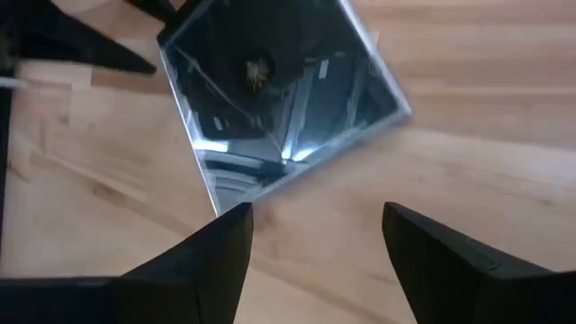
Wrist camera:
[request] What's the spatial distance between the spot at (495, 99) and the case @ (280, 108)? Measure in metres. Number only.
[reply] 0.102
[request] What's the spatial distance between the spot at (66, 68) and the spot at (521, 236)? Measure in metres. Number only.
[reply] 0.420
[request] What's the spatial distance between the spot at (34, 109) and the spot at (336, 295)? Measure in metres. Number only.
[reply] 0.434
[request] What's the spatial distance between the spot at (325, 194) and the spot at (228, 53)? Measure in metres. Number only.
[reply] 0.110
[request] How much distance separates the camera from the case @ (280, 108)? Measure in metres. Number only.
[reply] 0.167
